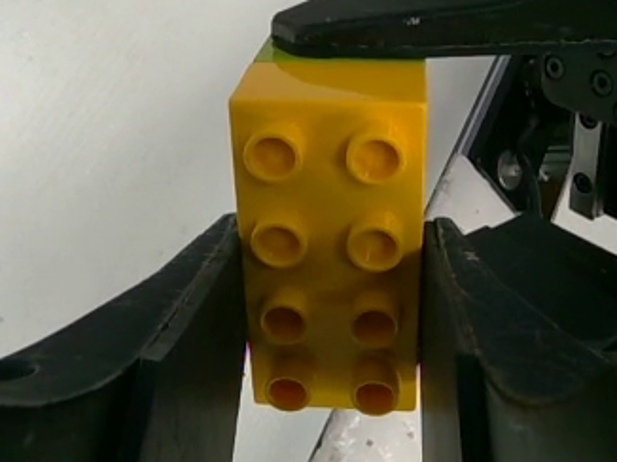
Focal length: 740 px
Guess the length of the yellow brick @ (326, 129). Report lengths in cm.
6.3

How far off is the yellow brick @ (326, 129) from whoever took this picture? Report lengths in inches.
4.6

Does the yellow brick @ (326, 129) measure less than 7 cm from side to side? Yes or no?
yes

